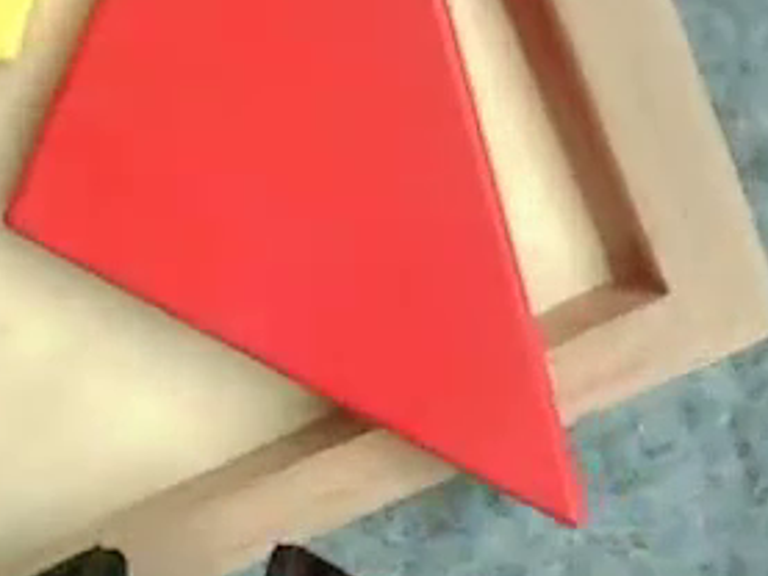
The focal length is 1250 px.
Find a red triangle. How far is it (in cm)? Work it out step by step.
Pixel: (262, 156)
Endpoints: (11, 209), (464, 88)
Apparent span = √((464 − 11)² + (209 − 88)²) = 469 px
Physical span ≈ 4.7 cm
Depth = focal length × physical span ÷ apparent span = 1250 × 4.7 ÷ 469 = 12.5 cm
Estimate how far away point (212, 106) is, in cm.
12.3
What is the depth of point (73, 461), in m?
0.146
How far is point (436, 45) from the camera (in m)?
0.120
